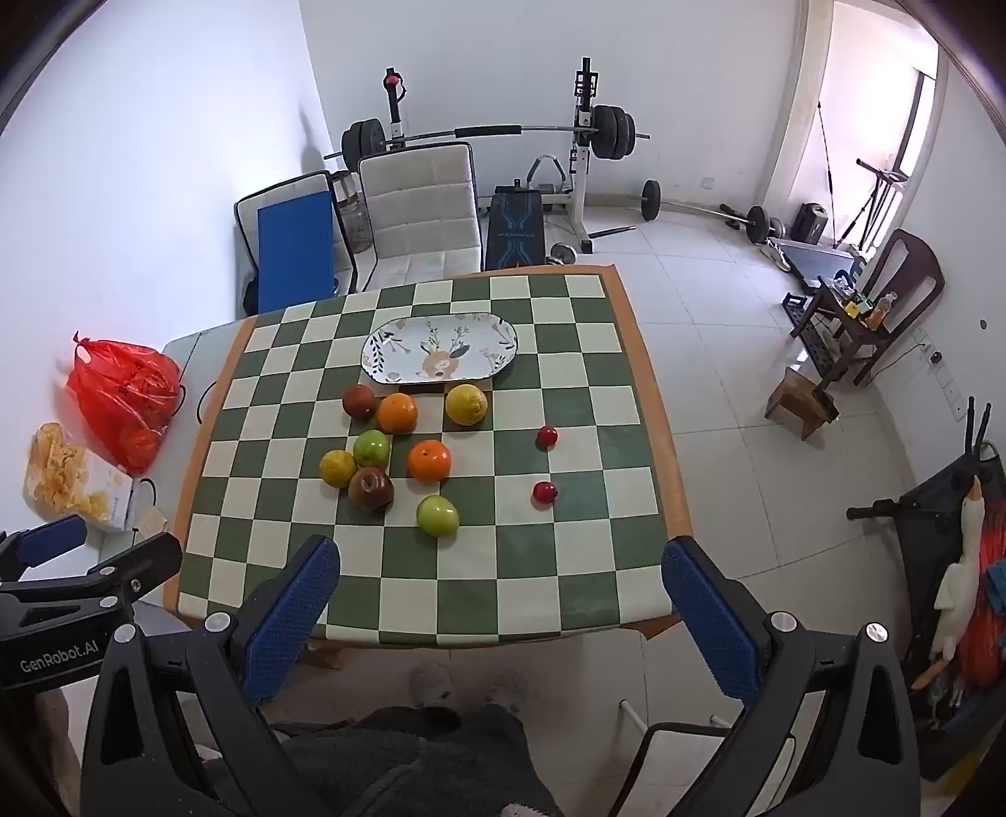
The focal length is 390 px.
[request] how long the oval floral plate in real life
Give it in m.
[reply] Approx. 0.284 m
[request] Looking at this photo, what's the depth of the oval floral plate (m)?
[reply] Approx. 0.681 m
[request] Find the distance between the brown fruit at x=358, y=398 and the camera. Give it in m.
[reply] Approx. 0.598 m
